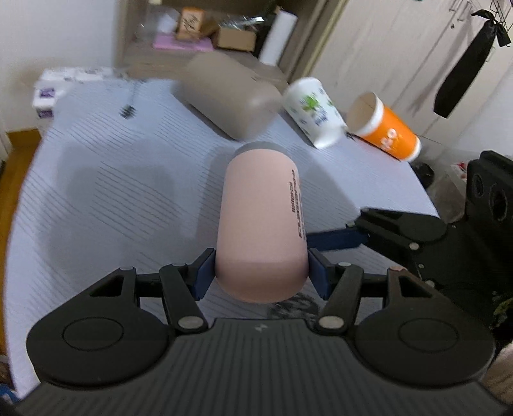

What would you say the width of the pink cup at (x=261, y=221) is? 5.5 cm
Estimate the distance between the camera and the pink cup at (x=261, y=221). 14.0 cm
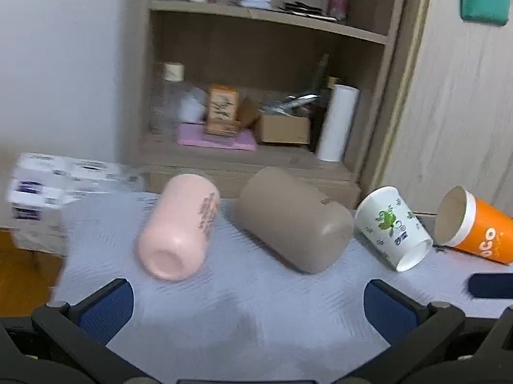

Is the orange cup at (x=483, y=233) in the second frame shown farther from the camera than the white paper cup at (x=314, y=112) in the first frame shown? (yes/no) yes
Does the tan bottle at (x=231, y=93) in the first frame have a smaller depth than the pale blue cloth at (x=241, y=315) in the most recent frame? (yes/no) yes
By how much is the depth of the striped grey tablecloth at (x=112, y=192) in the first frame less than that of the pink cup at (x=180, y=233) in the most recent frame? 11.3 cm
